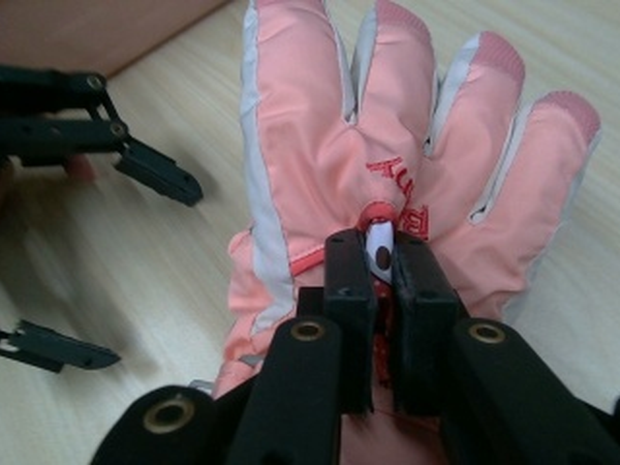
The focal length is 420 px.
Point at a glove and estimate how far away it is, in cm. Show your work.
Position in the image: (336, 121)
Opposite edges: (249, 194), (404, 207)
Apparent span = sqrt((404 - 249)^2 + (207 - 194)^2) = 156 px
Actual span: about 4.2 cm
Distance from the camera = focal length * actual span / apparent span = 420 * 4.2 / 156 = 11.3 cm
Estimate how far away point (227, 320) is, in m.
0.194
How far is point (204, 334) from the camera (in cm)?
19.3
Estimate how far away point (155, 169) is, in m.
0.197
